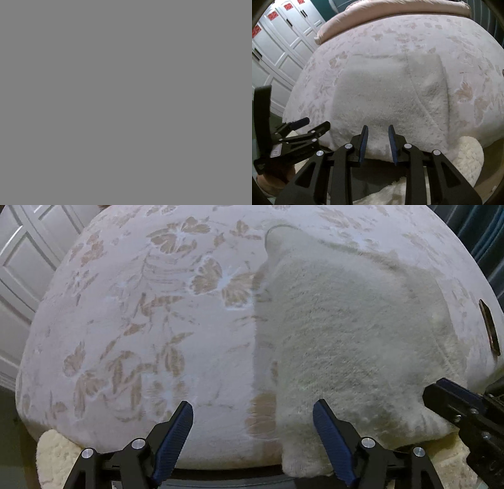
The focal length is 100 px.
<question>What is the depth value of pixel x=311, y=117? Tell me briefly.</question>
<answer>Estimated at 280 mm.</answer>
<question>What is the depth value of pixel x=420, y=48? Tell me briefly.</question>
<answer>Estimated at 289 mm.</answer>
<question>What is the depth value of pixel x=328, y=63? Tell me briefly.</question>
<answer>Estimated at 438 mm.</answer>
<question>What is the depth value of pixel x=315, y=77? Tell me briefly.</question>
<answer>Estimated at 416 mm.</answer>
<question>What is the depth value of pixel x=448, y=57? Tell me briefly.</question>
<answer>Estimated at 235 mm.</answer>
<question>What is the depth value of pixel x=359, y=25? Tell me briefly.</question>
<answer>Estimated at 623 mm.</answer>
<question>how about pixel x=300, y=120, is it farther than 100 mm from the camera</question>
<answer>Yep.</answer>
